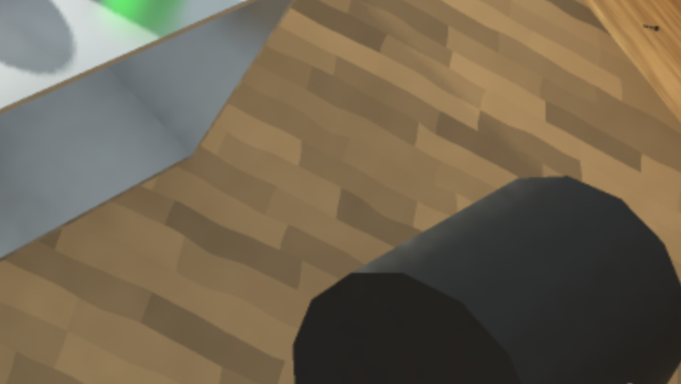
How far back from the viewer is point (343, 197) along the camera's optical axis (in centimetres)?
161.5

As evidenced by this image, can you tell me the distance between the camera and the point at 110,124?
4.917 feet

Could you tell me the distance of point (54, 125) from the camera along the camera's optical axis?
1459 millimetres

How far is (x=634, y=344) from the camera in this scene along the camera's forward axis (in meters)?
0.524

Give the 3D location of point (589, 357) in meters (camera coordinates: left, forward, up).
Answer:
(-0.081, 0.502, -0.054)

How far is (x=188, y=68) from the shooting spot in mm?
1488

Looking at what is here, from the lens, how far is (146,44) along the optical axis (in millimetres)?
1192

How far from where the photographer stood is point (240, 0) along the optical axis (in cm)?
128.7

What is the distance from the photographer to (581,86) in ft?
6.516

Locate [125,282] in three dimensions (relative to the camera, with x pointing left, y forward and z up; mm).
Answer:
(197, 1389, -83)

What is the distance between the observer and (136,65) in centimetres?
152.5
